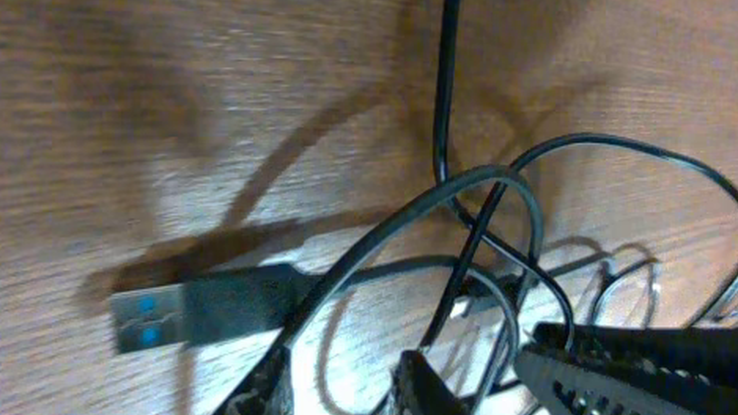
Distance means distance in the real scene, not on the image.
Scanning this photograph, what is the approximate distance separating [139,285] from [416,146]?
0.07 m

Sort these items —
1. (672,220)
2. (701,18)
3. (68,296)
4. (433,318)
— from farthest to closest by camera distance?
1. (672,220)
2. (701,18)
3. (433,318)
4. (68,296)

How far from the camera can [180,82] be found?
8.8cm

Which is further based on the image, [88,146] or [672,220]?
[672,220]

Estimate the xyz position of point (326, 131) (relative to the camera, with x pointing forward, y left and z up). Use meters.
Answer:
(0.113, 0.010, 0.017)

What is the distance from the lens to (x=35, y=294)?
0.09 meters

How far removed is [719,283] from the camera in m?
0.46

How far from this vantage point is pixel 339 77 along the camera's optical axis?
0.11 metres

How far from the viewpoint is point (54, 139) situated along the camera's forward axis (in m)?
0.08

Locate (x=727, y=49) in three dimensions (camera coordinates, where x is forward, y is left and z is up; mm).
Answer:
(231, -162, 72)

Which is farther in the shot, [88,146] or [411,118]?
[411,118]

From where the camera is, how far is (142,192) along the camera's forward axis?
93mm

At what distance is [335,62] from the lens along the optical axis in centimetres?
10.6

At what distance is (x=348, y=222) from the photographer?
0.13m

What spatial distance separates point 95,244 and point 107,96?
28 millimetres

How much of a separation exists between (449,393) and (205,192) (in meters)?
0.06

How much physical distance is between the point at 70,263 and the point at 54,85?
0.03 m

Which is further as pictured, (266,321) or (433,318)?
(433,318)

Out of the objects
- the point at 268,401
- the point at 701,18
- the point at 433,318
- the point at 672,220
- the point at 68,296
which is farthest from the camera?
the point at 672,220

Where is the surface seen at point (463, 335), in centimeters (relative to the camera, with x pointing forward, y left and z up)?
(19.9, -3.6, -4.9)

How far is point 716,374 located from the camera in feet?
0.56

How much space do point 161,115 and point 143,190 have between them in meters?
0.01
